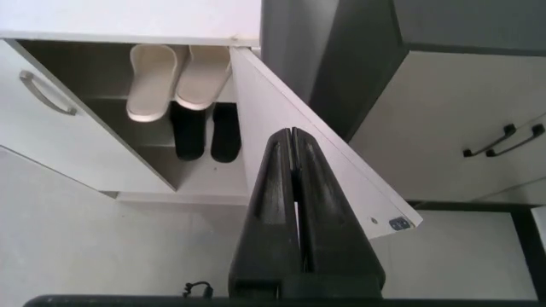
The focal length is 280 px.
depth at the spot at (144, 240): 106.3 cm
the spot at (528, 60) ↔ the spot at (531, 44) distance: 1.9 cm
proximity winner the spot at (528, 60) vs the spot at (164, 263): The spot at (528, 60)
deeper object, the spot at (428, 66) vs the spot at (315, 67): The spot at (315, 67)
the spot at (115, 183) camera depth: 85.3 cm
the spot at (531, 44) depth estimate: 34.8 cm
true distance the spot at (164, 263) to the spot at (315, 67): 87.2 cm
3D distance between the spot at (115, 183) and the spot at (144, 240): 32.0 cm
